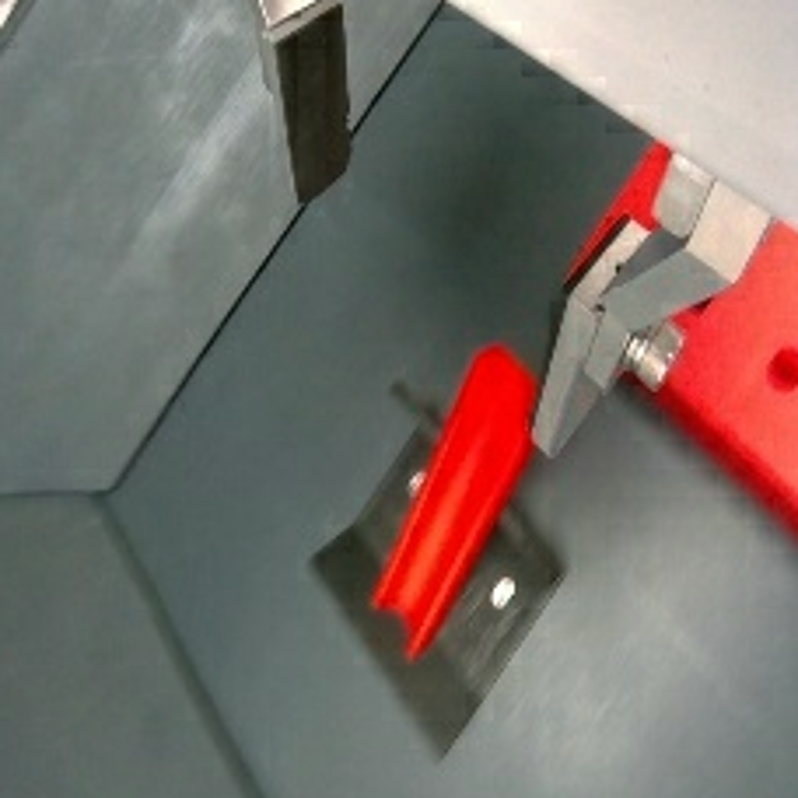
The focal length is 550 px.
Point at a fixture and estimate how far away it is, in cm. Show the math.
Pixel: (449, 586)
Edge pixels: (395, 616), (521, 366)
Apparent size = sqrt((521 - 395)^2 + (616 - 366)^2) = 280 px
True size ≈ 15.2 cm
Depth = focal length * true size / apparent size = 550 * 15.2 / 280 = 29.9 cm
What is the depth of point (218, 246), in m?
0.429
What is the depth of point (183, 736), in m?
0.376
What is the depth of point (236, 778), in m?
0.370
